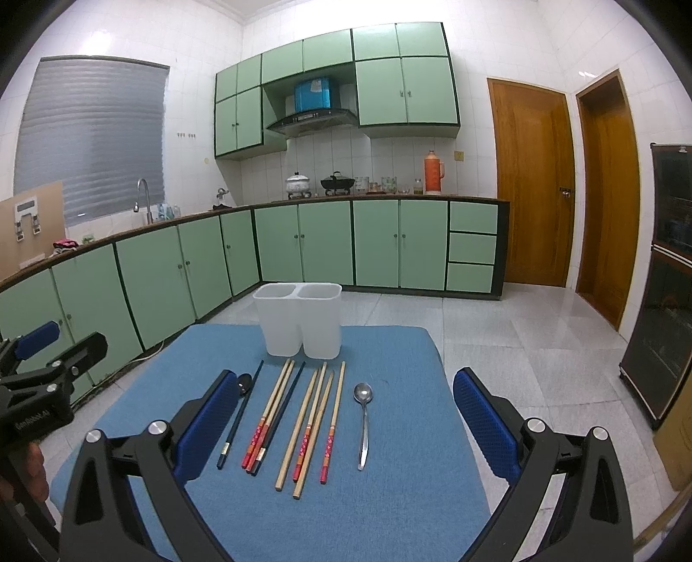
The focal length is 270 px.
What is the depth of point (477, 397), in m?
0.085
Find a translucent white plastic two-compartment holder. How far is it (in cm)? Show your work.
Pixel: (299, 320)
Edge pixels: (259, 321), (340, 321)
Span in pixels = 340 - 259 = 81 px
Physical span ≈ 14.3 cm
Distance = focal length × physical span / span in pixels = 270 × 14.3 / 81 = 47.7 cm
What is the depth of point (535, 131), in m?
1.642
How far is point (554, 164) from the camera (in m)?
1.692
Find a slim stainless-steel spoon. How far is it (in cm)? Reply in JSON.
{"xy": [364, 426], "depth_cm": 31.2}
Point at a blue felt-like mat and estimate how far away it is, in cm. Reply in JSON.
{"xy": [389, 510], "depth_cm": 19.6}
